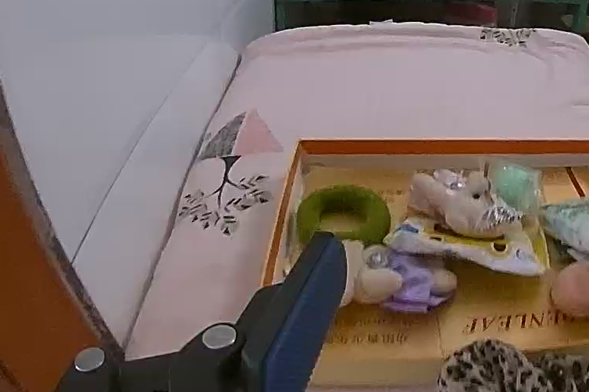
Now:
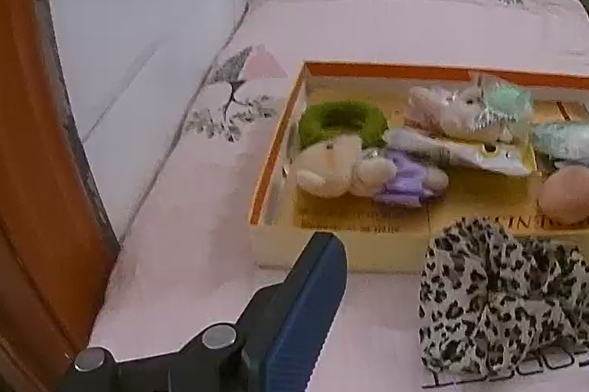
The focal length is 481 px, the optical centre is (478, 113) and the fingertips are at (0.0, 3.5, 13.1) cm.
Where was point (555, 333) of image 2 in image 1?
out of view
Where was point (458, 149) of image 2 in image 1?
[466, 250]
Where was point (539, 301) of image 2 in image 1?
out of view
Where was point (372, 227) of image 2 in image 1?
[379, 336]
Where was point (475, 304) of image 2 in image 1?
out of view
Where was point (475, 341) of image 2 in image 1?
out of view
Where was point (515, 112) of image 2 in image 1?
[525, 200]
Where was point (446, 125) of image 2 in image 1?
[452, 222]
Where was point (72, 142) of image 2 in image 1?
[59, 259]
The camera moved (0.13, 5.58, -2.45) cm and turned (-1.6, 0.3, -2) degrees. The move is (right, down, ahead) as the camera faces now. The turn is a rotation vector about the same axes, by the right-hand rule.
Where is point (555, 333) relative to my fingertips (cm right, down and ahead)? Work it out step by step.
Match in image 1: out of view, so can't triangulate
Estimated depth ~ 23.0 cm
Right of the camera ~ 4.0 cm
Down from the camera ~ 11.4 cm
Offset = (right, down, depth) - fingertips = (4.0, 11.4, 23.0) - (0.0, 3.5, 13.1) = (4.0, 7.9, 9.9) cm
Is that point where the fingertips would close? no
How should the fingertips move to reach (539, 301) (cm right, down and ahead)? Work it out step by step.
Match in image 1: out of view, so can't triangulate
Estimated depth ~ 23.3 cm
Right of the camera ~ 3.1 cm
Down from the camera ~ 9.6 cm
Offset = (right, down, depth) - fingertips = (3.1, 9.6, 23.3) - (0.0, 3.5, 13.1) = (3.1, 6.1, 10.2) cm
Is that point where the fingertips would close? no
